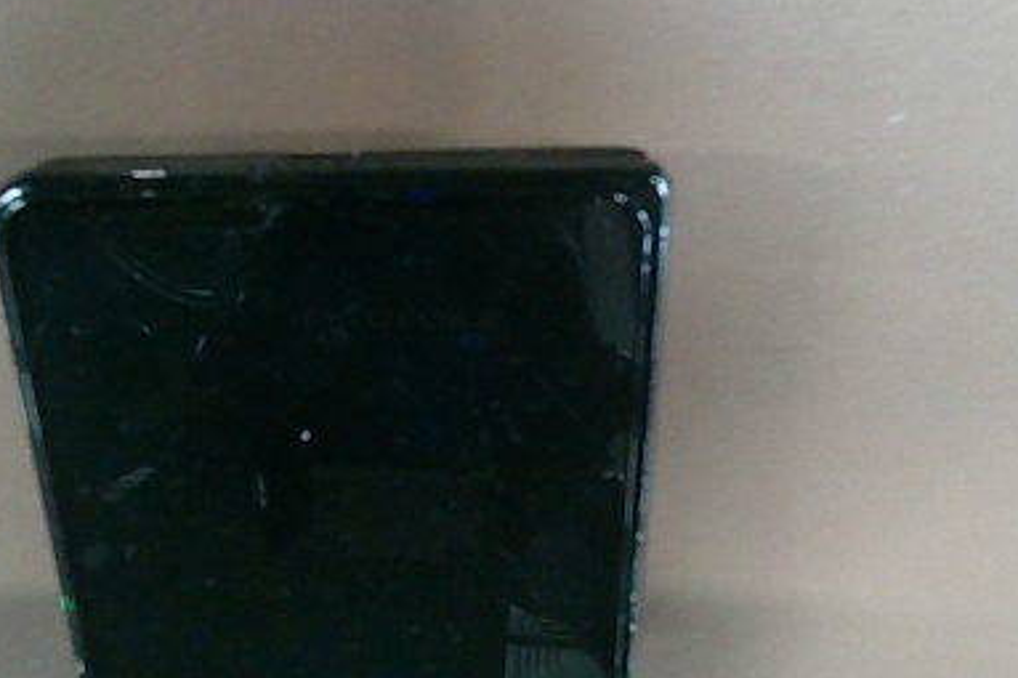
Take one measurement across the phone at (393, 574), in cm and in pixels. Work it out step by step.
Real size ≈ 7.1 cm
Endpoints: (62, 574), (636, 574)
Apparent size = 636 - 62 = 574 px
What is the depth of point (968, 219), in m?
0.13
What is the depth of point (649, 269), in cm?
10.9
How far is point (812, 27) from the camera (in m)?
0.12
